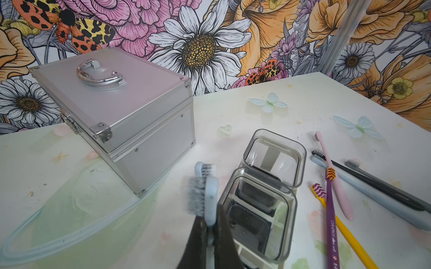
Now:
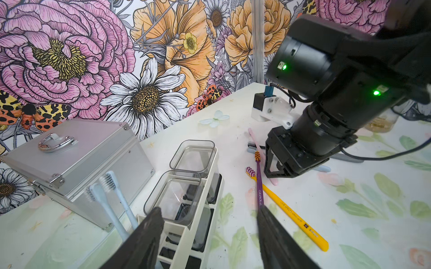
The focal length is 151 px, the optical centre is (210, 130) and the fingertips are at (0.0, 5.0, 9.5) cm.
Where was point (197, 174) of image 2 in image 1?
[284, 188]
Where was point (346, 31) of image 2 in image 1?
out of view
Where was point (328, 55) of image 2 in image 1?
out of view
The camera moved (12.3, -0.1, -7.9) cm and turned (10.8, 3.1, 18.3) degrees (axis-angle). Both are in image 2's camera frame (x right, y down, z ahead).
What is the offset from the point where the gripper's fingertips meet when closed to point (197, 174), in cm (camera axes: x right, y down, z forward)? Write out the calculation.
Match in image 1: (284, 188)
Lens distortion: small
Without the rotation = (284, 188) rotated by (-10.8, -3.1, -18.3) degrees = (299, 193)
Disparity in x = 299 - 197 = 102 px
Pixels from centre = 299 - 210 = 89 px
Depth = (focal length × move right - pixels from centre × move ahead) / disparity = (151 × 12.3 - 89 × (-7.9)) / 102 = (1857.3 - (-703.1)) / 102 = 2560.4 / 102 = 25.1 cm
Right of the camera ≈ -2.2 cm
Down from the camera ≈ 6.9 cm
Offset = (right, down, depth) - fingertips = (-2.2, 6.9, 25.1) - (0.0, 5.0, 9.5) = (-2.2, 1.9, 15.6) cm
Would closing now pinch that exact spot? no
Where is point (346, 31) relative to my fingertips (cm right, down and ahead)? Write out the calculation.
Match in image 1: out of view, so can't triangulate
Estimated depth ≈ 13.8 cm
Right of the camera ≈ 12.4 cm
Down from the camera ≈ -8.5 cm
Offset = (right, down, depth) - fingertips = (12.4, -8.5, 13.8) - (0.0, 5.0, 9.5) = (12.4, -13.5, 4.3) cm
Would closing now pinch that exact spot? no
